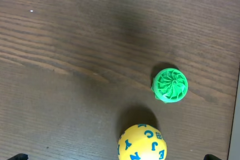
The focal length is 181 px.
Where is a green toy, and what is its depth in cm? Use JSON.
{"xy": [170, 85], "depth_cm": 26.3}
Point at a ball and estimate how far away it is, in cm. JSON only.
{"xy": [143, 149], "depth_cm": 21.7}
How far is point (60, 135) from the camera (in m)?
0.275
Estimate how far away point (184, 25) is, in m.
0.308
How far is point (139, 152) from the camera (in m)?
0.217
